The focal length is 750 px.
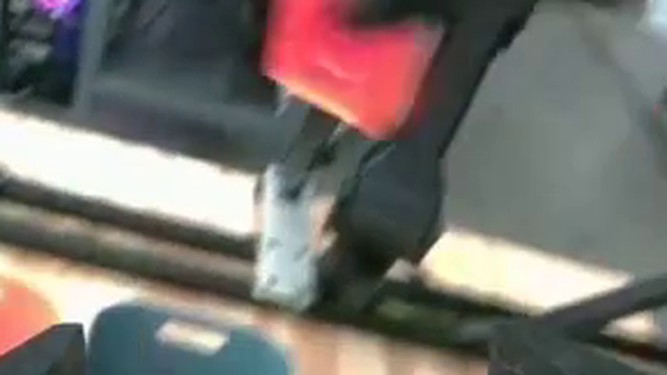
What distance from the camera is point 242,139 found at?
2134mm

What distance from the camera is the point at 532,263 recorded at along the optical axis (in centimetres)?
86.0

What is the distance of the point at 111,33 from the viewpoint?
2116 mm

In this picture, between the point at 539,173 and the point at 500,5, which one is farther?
the point at 539,173

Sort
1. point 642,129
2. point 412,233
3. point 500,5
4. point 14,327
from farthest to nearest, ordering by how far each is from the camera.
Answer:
point 642,129, point 412,233, point 14,327, point 500,5

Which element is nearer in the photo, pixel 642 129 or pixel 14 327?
pixel 14 327

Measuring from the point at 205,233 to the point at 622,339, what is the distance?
430 mm

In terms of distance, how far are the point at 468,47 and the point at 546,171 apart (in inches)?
85.36

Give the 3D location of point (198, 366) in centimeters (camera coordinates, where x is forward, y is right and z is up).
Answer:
(53.7, -10.0, -13.3)

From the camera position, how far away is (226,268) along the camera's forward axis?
667mm

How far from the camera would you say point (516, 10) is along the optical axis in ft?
0.566

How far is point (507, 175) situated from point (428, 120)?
1989mm

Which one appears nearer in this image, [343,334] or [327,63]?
[327,63]

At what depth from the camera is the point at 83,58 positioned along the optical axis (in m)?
1.911

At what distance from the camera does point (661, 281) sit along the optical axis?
0.662 m

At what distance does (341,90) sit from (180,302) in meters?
0.476

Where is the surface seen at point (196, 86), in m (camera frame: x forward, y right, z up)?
(2.082, -0.389, 0.284)

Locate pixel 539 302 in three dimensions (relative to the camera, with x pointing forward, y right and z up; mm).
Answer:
(805, 209, -120)

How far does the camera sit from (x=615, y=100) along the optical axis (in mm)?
3321

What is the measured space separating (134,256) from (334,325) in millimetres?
189

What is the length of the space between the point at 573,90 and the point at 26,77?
7.268 feet

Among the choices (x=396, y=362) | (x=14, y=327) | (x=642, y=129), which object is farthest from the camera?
(x=642, y=129)

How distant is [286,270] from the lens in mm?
671
